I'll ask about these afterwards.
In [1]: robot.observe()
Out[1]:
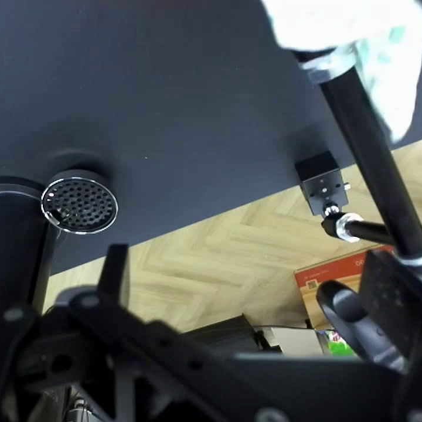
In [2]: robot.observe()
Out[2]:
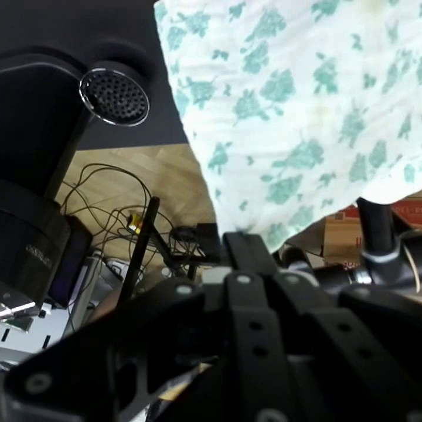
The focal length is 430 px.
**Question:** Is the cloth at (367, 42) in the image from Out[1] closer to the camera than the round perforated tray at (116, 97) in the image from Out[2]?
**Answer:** yes

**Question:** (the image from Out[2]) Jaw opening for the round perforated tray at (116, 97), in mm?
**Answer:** 91 mm

